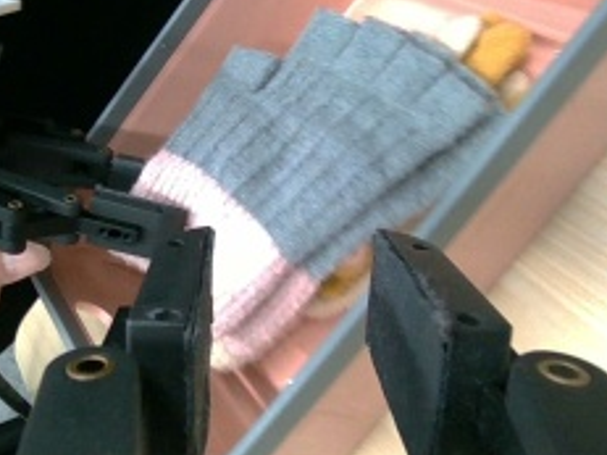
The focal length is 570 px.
farther object (point (106, 301) | point (216, 177)) ... point (106, 301)
estimated depth of point (137, 219) ... 23.0 cm
depth at point (592, 101) ... 20.3 cm
point (151, 164) depth (from camera) ... 25.6 cm
point (595, 253) / point (345, 280) distance ... 9.7 cm
point (345, 280) range from camera ... 25.2 cm
